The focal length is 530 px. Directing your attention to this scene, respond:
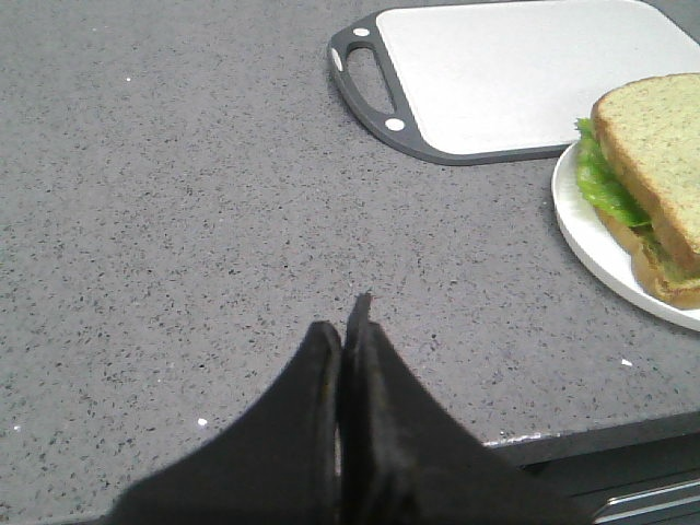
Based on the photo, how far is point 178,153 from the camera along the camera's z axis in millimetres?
404

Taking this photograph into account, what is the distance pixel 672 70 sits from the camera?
485 millimetres

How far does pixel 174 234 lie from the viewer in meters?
0.35

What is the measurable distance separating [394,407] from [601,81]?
0.47 m

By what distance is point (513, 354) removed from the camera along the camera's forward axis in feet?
0.97

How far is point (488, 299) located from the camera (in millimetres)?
320

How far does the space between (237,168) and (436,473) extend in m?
0.35

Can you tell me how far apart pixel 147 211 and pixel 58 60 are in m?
0.23

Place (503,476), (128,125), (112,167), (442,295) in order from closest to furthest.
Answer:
(503,476)
(442,295)
(112,167)
(128,125)

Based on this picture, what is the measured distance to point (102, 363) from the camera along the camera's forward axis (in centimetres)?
28.7

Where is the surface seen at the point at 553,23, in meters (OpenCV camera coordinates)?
(0.202, -0.214, 0.539)

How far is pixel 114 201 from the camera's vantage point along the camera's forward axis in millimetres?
369

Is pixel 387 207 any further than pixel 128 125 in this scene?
No

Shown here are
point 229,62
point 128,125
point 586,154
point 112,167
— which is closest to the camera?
point 586,154

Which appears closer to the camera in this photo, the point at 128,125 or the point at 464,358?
the point at 464,358

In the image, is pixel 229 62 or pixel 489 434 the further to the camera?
pixel 229 62

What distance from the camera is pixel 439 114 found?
43.4cm

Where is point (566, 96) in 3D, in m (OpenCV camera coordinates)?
(0.181, -0.119, 0.455)

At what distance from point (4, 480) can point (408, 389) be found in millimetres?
246

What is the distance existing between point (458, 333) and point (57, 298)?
23.3 cm

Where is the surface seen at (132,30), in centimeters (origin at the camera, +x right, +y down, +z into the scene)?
(-21.3, -20.3, 52.8)

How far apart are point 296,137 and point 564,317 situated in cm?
23.5

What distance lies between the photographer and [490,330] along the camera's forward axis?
12.04 inches
